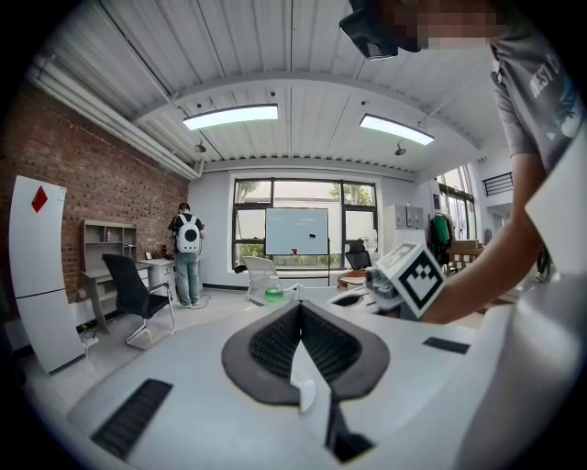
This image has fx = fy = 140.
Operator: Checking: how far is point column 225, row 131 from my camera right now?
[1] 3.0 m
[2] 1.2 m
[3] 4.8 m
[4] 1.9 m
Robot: 4
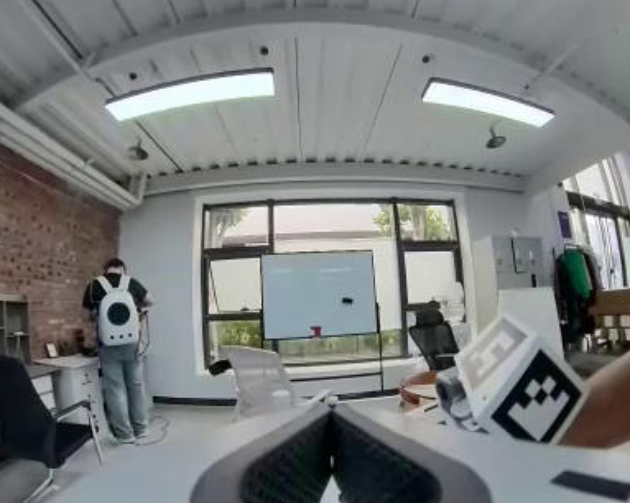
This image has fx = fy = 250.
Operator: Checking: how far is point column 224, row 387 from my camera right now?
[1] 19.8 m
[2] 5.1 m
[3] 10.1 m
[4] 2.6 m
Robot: 4
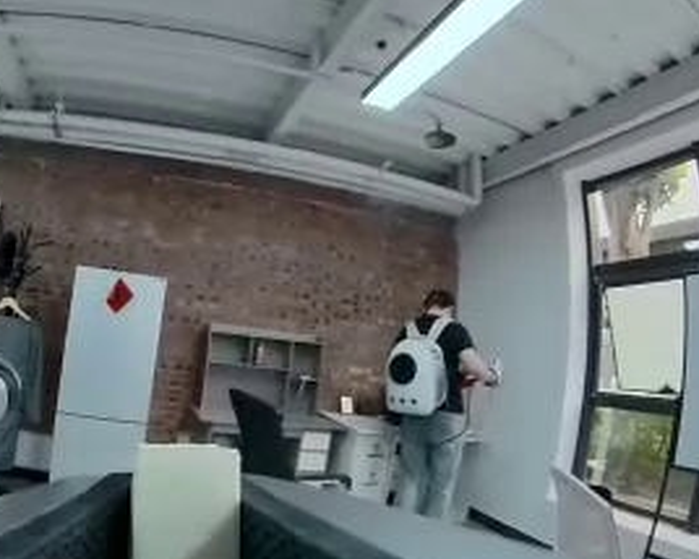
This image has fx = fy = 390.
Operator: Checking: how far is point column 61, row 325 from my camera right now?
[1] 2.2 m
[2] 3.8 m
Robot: 1
